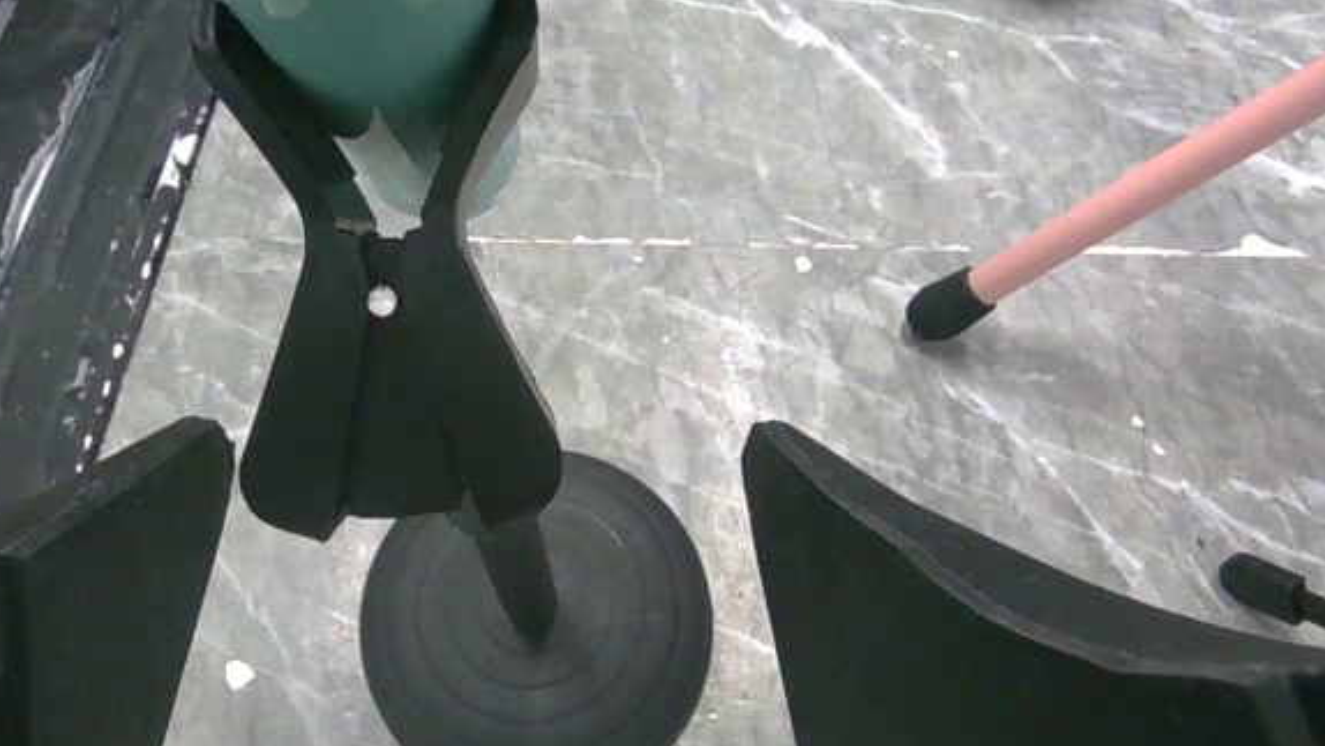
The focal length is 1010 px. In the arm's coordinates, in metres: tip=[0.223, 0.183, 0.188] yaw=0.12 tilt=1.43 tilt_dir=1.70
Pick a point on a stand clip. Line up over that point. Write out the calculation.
Stand clip: pixel (398, 354)
Spot straight below the gripper: (478, 449)
Error right in the picture ≈ -0.006 m
Error up in the picture ≈ 0.000 m
Picture right, in the arm's axes = (cos(yaw), sin(yaw)) = (cos(0.12), sin(0.12)) = (0.993, 0.120)
Picture up, in the arm's axes = (-sin(yaw), cos(yaw)) = (-0.120, 0.993)
Move = error right × picture right + error up × picture up = -0.006 × (0.993, 0.120) + 0.000 × (-0.120, 0.993) = (-0.006, -0.001) m
Target = tip + move = (0.223, 0.183) + (-0.006, -0.001) = (0.217, 0.182) m
Length of the move = √((-0.006)² + (-0.001)²) = 0.006 m
Lined up before moving (within 0.02 m)? 0.006 < 0.02, so yes
